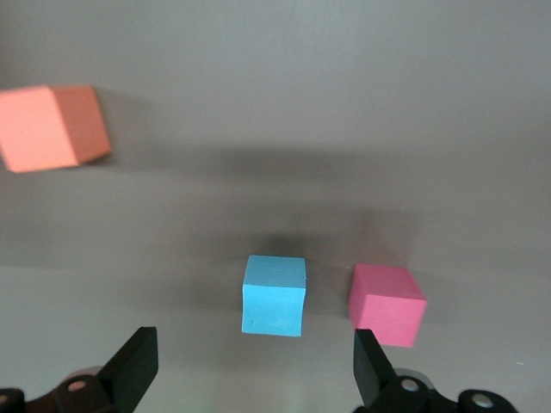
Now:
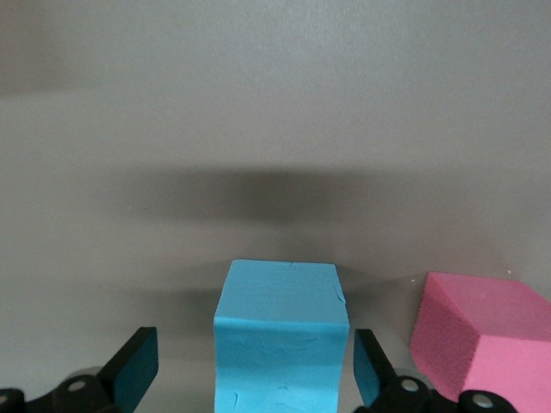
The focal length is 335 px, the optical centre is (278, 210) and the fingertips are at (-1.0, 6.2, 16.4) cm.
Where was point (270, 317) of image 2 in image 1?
[269, 285]
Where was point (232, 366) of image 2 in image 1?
[250, 307]
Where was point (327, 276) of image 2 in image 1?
[299, 265]
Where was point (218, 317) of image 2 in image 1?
[244, 284]
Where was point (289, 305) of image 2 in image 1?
[278, 279]
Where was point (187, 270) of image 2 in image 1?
[224, 260]
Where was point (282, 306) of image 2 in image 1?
[275, 279]
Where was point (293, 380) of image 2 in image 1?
[280, 315]
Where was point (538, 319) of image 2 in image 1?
[400, 287]
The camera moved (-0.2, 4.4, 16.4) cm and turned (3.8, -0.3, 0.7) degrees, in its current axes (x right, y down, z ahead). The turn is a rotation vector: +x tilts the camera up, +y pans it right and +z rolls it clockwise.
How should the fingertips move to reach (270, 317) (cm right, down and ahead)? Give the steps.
Match in image 1: (269, 285)
Lens distortion: small
With the camera's turn undone = (269, 285) rotated by (-3.8, 0.3, -0.7) degrees = (272, 309)
Parallax in y = 309 - 317 = -8 px, too small to triangulate
Estimated depth ≈ 15.0 cm
Right of the camera = (x - centre x) × depth / focal length = (270 - 278) × 15.0 / 335 = -0.4 cm
Down from the camera = (y - centre y) × depth / focal length = (317 - 210) × 15.0 / 335 = 4.8 cm
Offset = (right, down, depth) - fingertips = (-0.4, 4.8, 15.0) - (-1.0, 6.2, 16.4) = (0.6, -1.4, -1.4) cm
Between the fingers? maybe
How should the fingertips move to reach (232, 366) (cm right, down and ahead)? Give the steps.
Match in image 1: (250, 307)
Lens distortion: small
With the camera's turn undone = (250, 307) rotated by (-3.8, 0.3, -0.7) degrees = (253, 332)
Parallax in y = 332 - 366 = -34 px
Pixels from centre = 332 - 210 = 122 px
Depth = (focal length × move down - pixels from centre × move ahead) / parallax = (335 × 4.4 - 122 × 16.4) / (-34) = (1474 - 2000.8) / (-34) = -526.8 / (-34) = 15.5 cm
Right of the camera = (x - centre x) × depth / focal length = (232 - 278) × 15.5 / 335 = -2.1 cm
Down from the camera = (y - centre y) × depth / focal length = (366 - 210) × 15.5 / 335 = 7.2 cm
Offset = (right, down, depth) - fingertips = (-2.1, 7.2, 15.5) - (-1.0, 6.2, 16.4) = (-1.1, 1.0, -0.9) cm
Between the fingers? maybe
